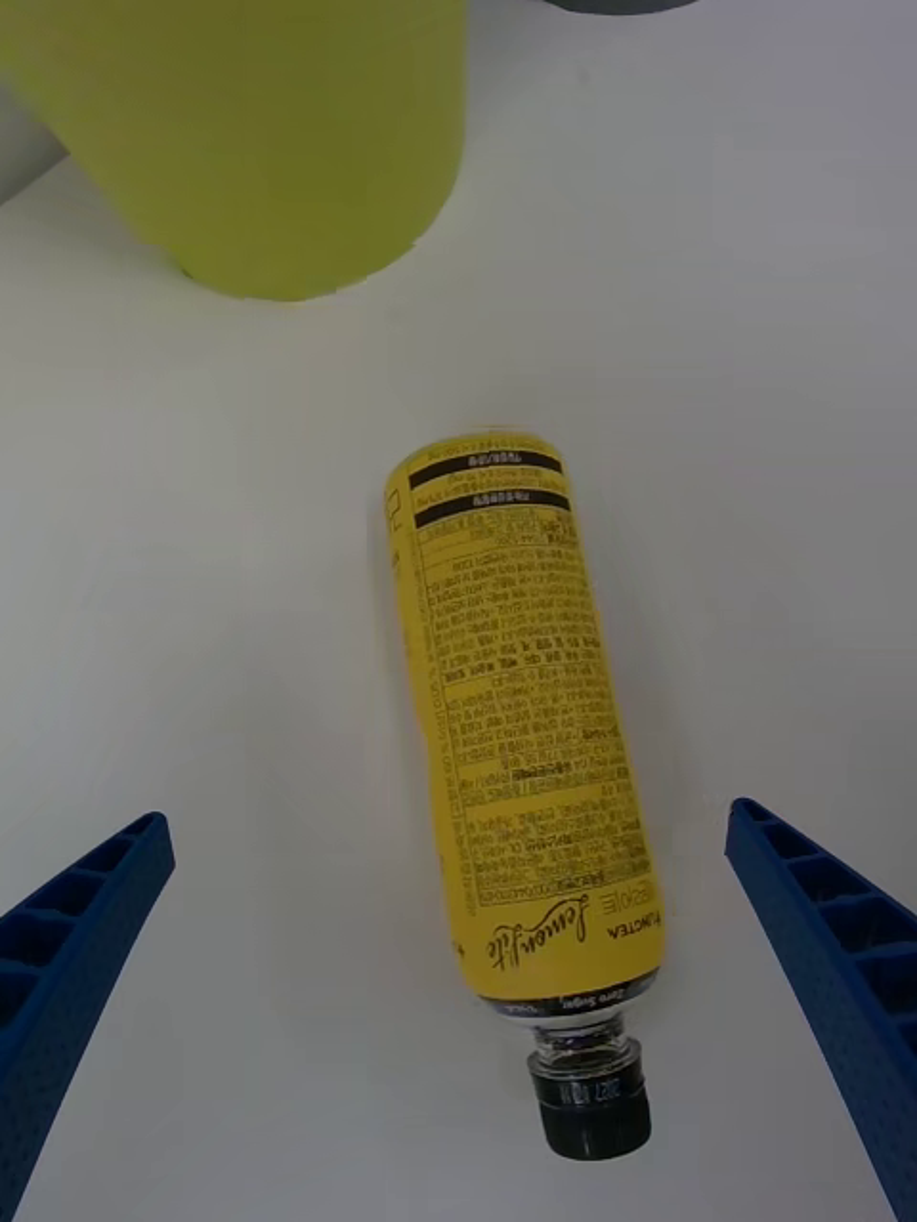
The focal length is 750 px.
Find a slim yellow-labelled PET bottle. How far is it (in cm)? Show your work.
Position in the image: (526, 751)
Edges: (475, 434), (596, 1159)
Size in pixels = sqrt((596 - 475)^2 + (1159 - 434)^2) = 735 px
Physical size ≈ 20.5 cm
Depth = focal length * physical size / size in pixels = 750 * 20.5 / 735 = 20.9 cm
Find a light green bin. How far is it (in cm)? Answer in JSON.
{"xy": [249, 136], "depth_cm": 24.3}
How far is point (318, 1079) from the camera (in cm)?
24.4
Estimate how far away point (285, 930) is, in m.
0.257
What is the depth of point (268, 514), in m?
0.301
